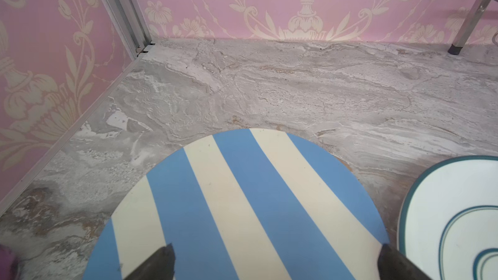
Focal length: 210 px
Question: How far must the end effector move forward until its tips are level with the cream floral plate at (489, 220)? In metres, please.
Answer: 0.056

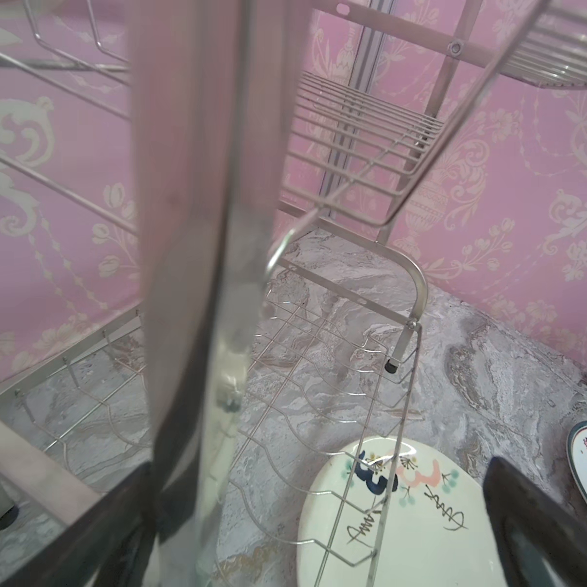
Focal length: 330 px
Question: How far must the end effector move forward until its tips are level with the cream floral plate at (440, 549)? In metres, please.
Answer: 0.097

